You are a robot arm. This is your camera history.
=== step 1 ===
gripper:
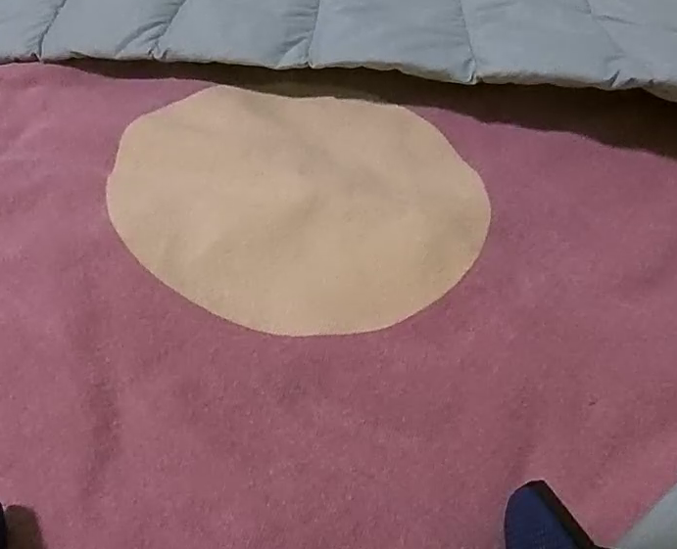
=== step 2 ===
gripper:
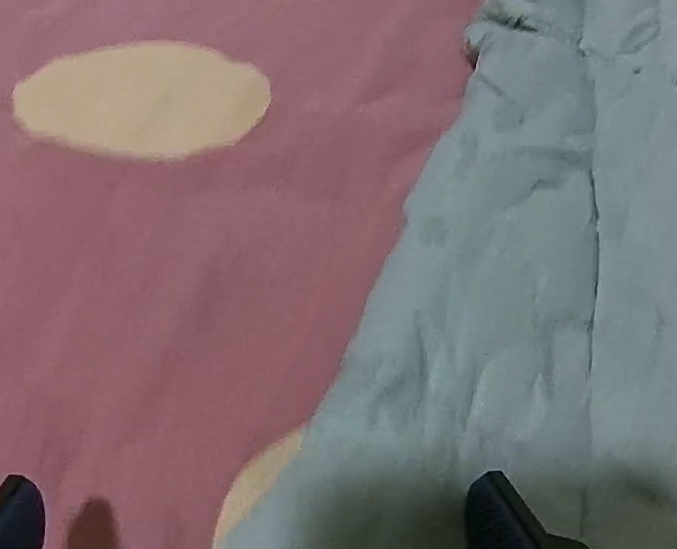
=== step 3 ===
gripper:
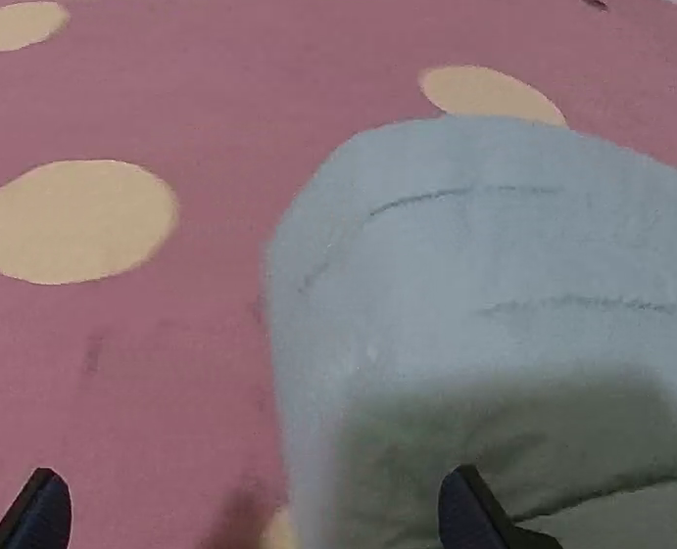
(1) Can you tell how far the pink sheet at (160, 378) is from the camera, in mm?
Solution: 228 millimeters
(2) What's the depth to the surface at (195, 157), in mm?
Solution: 326 millimeters
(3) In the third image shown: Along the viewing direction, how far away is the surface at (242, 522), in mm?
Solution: 192 millimeters
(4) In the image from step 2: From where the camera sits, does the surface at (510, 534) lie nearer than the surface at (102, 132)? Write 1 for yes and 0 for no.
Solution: 1
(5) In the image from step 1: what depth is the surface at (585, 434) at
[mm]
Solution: 116 millimeters
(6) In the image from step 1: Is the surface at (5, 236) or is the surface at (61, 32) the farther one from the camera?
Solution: The surface at (61, 32)
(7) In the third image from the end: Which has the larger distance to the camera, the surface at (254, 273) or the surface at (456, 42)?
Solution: The surface at (456, 42)
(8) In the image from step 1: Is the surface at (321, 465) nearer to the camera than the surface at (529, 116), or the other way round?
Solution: The surface at (321, 465)
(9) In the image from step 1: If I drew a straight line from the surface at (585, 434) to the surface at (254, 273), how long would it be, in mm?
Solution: 83 millimeters
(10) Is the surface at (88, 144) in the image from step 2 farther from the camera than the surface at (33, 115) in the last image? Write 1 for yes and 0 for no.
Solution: 0
